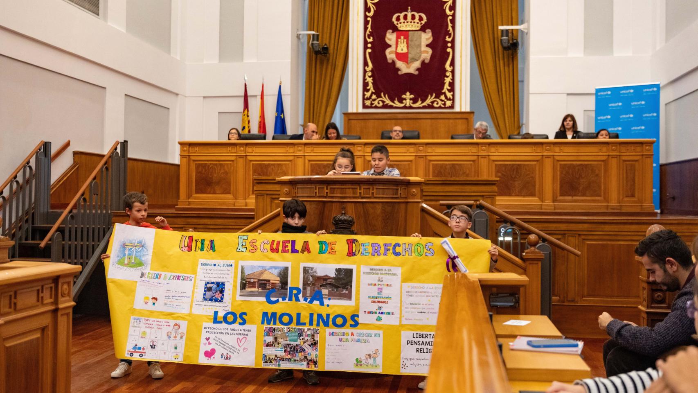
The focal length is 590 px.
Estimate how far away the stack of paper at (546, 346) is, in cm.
228.5
